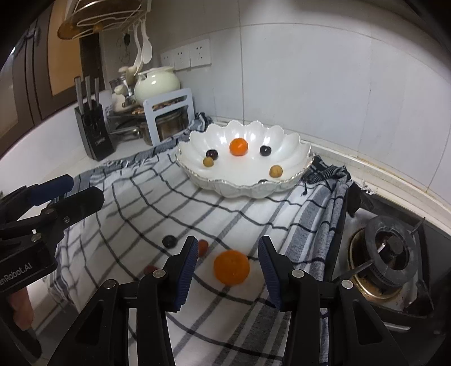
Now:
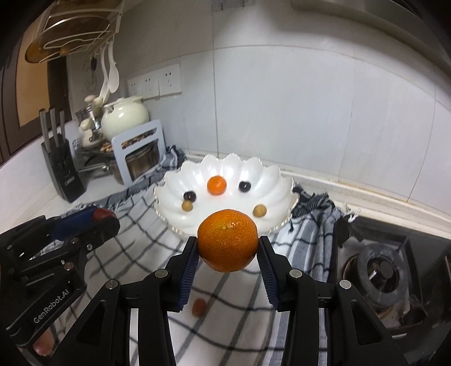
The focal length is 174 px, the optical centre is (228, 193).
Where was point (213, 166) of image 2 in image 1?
[237, 130]
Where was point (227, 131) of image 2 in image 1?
[252, 100]
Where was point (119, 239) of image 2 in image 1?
[141, 187]
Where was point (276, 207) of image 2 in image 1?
[292, 170]
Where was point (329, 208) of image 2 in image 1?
[344, 177]
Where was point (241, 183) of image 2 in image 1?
[262, 147]
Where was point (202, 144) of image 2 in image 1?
[229, 111]
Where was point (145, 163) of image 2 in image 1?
[174, 127]
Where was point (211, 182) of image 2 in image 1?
[233, 143]
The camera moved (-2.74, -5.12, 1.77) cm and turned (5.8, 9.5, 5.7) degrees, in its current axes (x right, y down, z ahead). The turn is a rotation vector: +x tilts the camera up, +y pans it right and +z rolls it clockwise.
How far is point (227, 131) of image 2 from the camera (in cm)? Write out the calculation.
In image 1: (252, 100)
Lens distortion: too large to triangulate
Depth by eye ~ 44.1 cm
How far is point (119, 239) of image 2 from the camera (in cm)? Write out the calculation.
In image 1: (141, 187)
Lens distortion: too large to triangulate
Depth by eye ~ 30.3 cm
